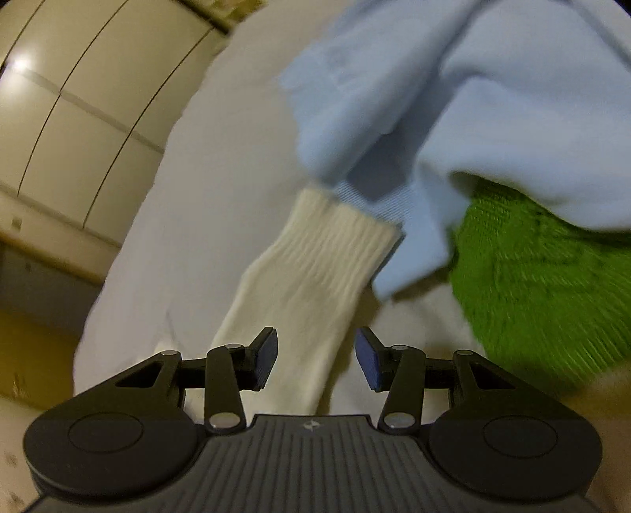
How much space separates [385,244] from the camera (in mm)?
186

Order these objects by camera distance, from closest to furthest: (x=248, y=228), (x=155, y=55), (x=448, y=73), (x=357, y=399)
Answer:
(x=448, y=73) < (x=357, y=399) < (x=248, y=228) < (x=155, y=55)

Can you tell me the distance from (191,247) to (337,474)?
0.345 m

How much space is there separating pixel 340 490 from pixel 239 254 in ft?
0.831

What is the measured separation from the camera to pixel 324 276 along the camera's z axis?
0.210 meters

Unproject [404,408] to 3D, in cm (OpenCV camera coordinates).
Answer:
(2.0, 3.2, 6.2)

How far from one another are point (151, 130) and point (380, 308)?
202.5cm

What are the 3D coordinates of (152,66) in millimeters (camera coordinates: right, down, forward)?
(-1032, -1281, 1311)

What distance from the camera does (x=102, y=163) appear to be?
1.490m

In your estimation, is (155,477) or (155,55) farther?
(155,55)

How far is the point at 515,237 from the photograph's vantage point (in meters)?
0.098

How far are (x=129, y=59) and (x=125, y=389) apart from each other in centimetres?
208.1

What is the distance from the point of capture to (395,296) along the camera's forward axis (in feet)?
0.600

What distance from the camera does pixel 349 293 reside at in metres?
0.198

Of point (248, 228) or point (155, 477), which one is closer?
point (155, 477)

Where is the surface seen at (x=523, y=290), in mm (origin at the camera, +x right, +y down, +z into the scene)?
(85, 8, 100)

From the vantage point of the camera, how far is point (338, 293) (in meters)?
0.202

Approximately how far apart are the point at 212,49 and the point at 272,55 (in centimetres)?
165.6

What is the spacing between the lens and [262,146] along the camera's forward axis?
285 millimetres

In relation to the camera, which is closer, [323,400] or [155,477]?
[155,477]

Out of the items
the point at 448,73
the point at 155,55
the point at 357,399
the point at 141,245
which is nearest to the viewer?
the point at 448,73

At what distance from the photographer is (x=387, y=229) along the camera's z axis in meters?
0.186
